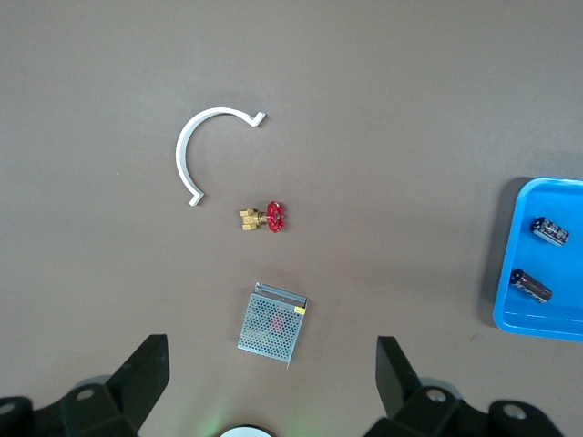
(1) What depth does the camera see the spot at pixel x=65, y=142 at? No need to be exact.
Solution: roughly 64cm
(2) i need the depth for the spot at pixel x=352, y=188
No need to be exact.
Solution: roughly 60cm
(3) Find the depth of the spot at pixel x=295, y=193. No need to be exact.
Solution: roughly 61cm
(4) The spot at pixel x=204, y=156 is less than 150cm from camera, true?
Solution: yes
